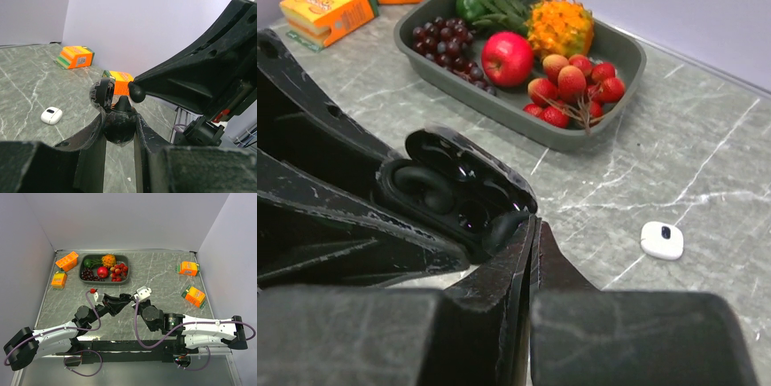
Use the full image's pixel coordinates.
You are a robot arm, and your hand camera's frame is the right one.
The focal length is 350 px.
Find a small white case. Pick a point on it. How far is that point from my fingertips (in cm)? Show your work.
Where the fingertips would meet: at (534, 229), depth: about 14.9 cm
Small white case: at (664, 240), depth: about 43.1 cm
Forward = object depth - fingertip depth = 43.1 - 14.9 = 28.2 cm
Right of the fingertips: about 15.0 cm
Down from the fingertips: about 4.8 cm
Straight-line distance = sqrt(forward^2 + right^2 + down^2) = sqrt(28.2^2 + 15.0^2 + 4.8^2) = 32.3 cm
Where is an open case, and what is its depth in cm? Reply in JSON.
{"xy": [456, 198], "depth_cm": 15.0}
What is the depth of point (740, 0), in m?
0.57
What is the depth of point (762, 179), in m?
0.54
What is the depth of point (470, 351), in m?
0.05
